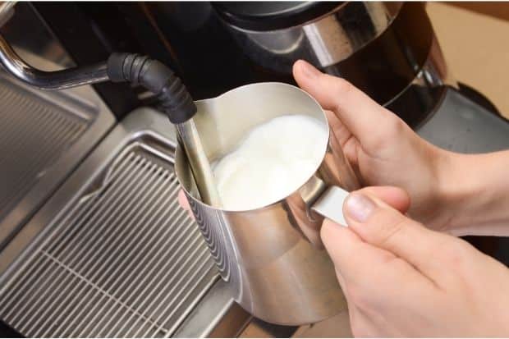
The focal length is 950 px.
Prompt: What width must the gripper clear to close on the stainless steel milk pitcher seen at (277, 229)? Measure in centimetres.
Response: about 9.2 centimetres

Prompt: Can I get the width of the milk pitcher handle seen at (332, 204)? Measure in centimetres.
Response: about 1.7 centimetres

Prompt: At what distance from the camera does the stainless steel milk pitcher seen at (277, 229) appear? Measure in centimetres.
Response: about 50.8 centimetres

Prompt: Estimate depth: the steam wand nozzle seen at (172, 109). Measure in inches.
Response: about 20.0 inches

